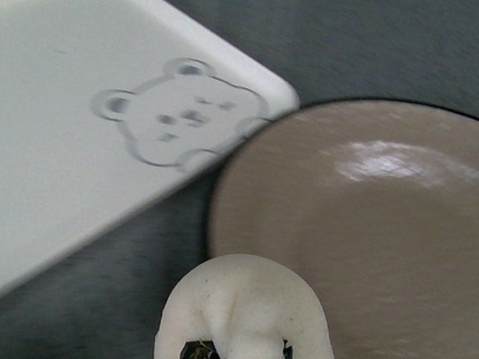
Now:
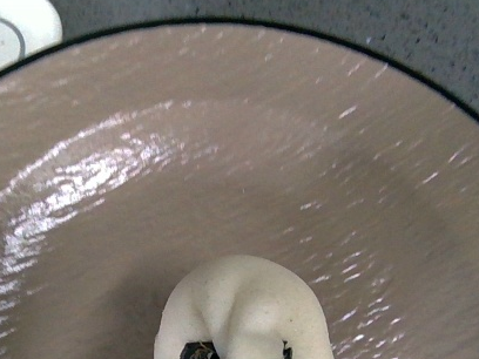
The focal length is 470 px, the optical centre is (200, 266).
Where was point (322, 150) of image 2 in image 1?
[474, 181]
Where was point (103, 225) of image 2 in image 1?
[342, 200]
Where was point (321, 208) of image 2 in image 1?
[471, 212]
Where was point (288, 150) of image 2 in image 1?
[452, 178]
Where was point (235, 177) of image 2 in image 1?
[418, 189]
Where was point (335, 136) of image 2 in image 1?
out of view
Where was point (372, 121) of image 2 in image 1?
out of view
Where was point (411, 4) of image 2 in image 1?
out of view
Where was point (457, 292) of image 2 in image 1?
out of view
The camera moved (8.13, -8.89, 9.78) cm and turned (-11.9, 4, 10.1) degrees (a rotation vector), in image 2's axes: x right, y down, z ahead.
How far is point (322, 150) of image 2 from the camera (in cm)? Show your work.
In image 1: (474, 181)
Lens distortion: small
Without the rotation = (474, 181) rotated by (11.9, -4, -10.1) degrees = (421, 33)
Disparity in y = 33 - 150 = -117 px
Pixels from centre = 33 - 266 = -233 px
Depth = (focal length * move down - pixels from centre * move ahead) / disparity = (470 * (-8.89) - (-233) * 9.78) / (-117) = (-4178.3 - (-2278.74)) / (-117) = -1899.56 / (-117) = 16.2 cm
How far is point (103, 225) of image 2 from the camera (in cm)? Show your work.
In image 1: (342, 200)
Lens distortion: small
Without the rotation = (342, 200) rotated by (11.9, -4, -10.1) degrees = (291, 76)
Disparity in x = 291 - 103 = 188 px
Pixels from centre = 291 - 200 = 91 px
Depth = (focal length * move right - pixels from centre * move ahead) / disparity = (470 * 8.13 - 91 * 9.78) / 188 = (3821.1 - 889.98) / 188 = 2931.12 / 188 = 15.6 cm
